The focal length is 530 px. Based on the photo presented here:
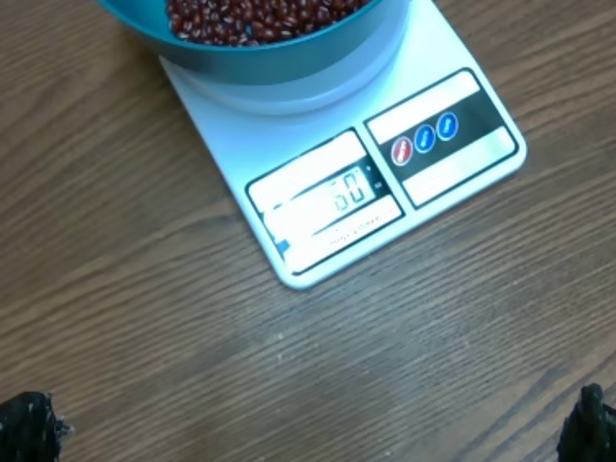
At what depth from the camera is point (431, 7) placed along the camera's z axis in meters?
0.30

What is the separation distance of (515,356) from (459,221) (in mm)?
77

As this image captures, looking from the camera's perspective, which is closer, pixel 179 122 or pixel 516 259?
pixel 516 259

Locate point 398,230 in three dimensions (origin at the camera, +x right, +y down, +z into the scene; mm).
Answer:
(48, 0, 279)

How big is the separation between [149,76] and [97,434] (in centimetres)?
20.7

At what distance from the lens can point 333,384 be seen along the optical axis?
0.904 feet

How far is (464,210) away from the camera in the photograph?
0.29m

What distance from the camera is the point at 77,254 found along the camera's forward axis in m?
0.30

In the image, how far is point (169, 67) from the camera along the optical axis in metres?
0.29

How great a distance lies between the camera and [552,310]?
0.914ft

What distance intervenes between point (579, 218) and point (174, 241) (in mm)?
225

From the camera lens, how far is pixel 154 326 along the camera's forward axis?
288 millimetres

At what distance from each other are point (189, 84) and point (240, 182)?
0.198ft

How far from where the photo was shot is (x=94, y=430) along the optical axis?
0.28 m

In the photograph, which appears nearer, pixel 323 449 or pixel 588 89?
pixel 323 449

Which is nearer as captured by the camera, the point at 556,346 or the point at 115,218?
the point at 556,346

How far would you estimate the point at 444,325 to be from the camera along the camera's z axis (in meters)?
0.28

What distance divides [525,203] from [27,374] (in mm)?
287

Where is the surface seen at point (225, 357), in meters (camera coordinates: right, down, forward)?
(-0.044, 0.067, 0.282)

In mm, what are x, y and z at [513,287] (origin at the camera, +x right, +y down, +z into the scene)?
(110, 30, 282)

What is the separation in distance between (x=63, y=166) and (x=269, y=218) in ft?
0.43
